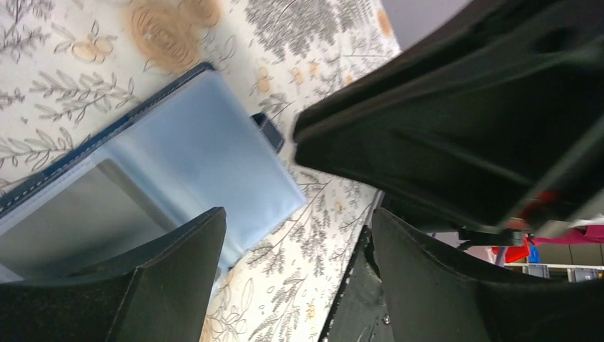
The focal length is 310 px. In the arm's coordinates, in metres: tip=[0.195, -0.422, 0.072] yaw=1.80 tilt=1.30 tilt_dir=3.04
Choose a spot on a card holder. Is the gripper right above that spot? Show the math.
Card holder: pixel (183, 159)
Spot straight below the gripper: (299, 212)
Gap right in the picture ≈ -0.037 m
Gap up in the picture ≈ 0.028 m
Picture right, in the arm's axes = (cos(yaw), sin(yaw)) = (cos(1.80), sin(1.80)) = (-0.227, 0.974)
Picture up, in the arm's axes = (-sin(yaw), cos(yaw)) = (-0.974, -0.227)
Move = gap right × picture right + gap up × picture up = -0.037 × (-0.227, 0.974) + 0.028 × (-0.974, -0.227) = (-0.019, -0.042) m
Goal = tip + move = (0.195, -0.422) + (-0.019, -0.042) = (0.176, -0.464) m
Length of the move = √((-0.019)² + (-0.042)²) = 0.046 m
Lined up (within 0.02 m)? 0.046 ≥ 0.02, so no
